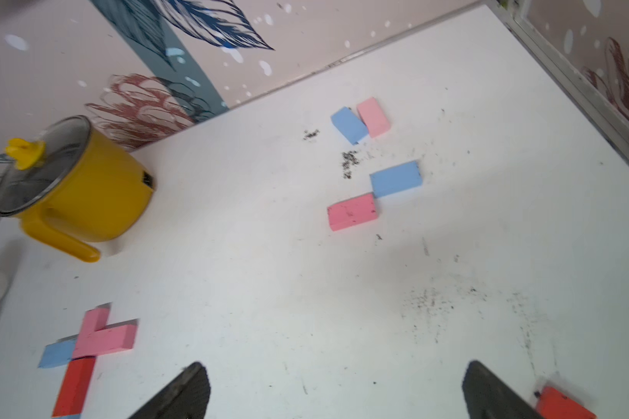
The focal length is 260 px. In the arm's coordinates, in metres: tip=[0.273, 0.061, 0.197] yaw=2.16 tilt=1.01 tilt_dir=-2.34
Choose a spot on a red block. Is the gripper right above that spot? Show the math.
Red block: pixel (566, 415)
Where the gripper would land: (396, 380)
Gap right in the picture ≈ 0.125 m
Gap up in the picture ≈ -0.020 m
Picture right, in the arm's axes = (cos(yaw), sin(yaw)) = (cos(2.16), sin(2.16)) = (-0.556, 0.831)
Picture up, in the arm's axes = (-sin(yaw), cos(yaw)) = (-0.831, -0.556)
Move = gap right × picture right + gap up × picture up = 0.125 × (-0.556, 0.831) + (-0.020) × (-0.831, -0.556) = (-0.053, 0.115) m
Target = tip + move = (0.273, 0.061) + (-0.053, 0.115) = (0.220, 0.176) m
Distance to move = √((-0.053)² + 0.115²) = 0.127 m
Lined up (within 0.02 m)? 0.127 ≥ 0.02, so no
